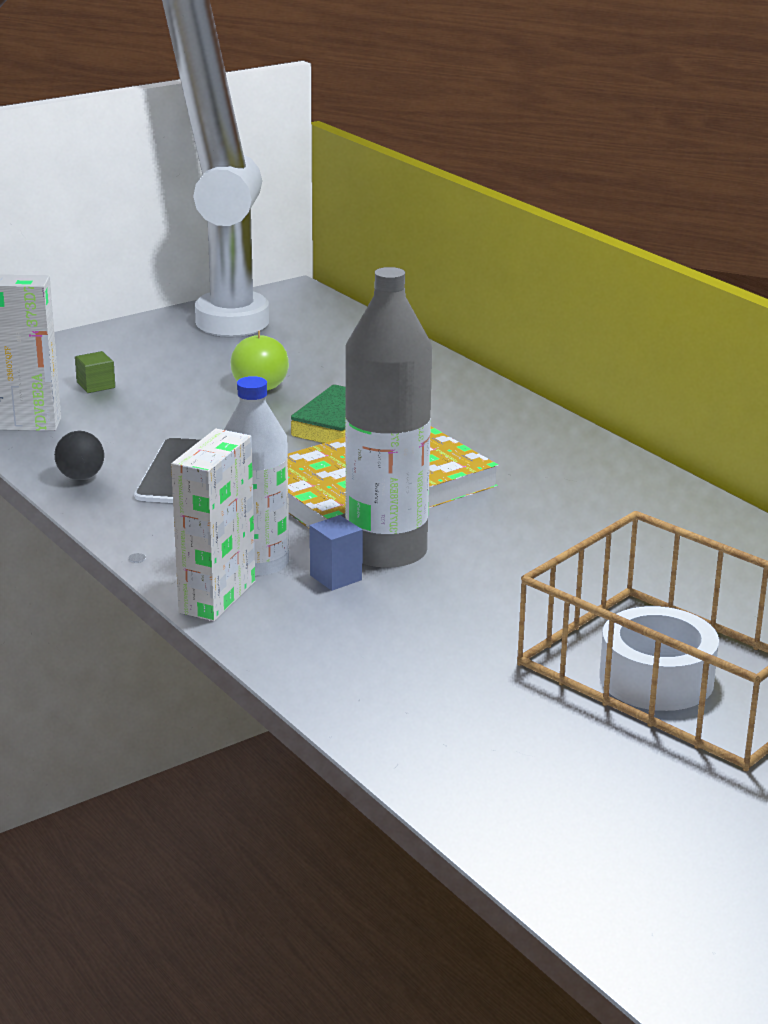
camera to the box near <213, 523> distance pls
Give it in cm. Reply in plain English.
It's 172 centimetres away.
The point at <450, 175> vs the point at <547, 739>, which is nearer the lens? Reply in plain English.
The point at <547, 739> is in front.
In this picture, how far from the camera is the point at <61, 874>? Give it in cm. Reply in plain English.
The camera is 264 centimetres from the point at <61, 874>.
How far into the scene is the point at <392, 29>, counting from the camera? Give it in cm. Reply in plain English.
Its depth is about 512 centimetres.
Which has the larger depth value, the point at <565, 378> or the point at <164, 26>? Reply in plain English.
The point at <164, 26>, I'd say.
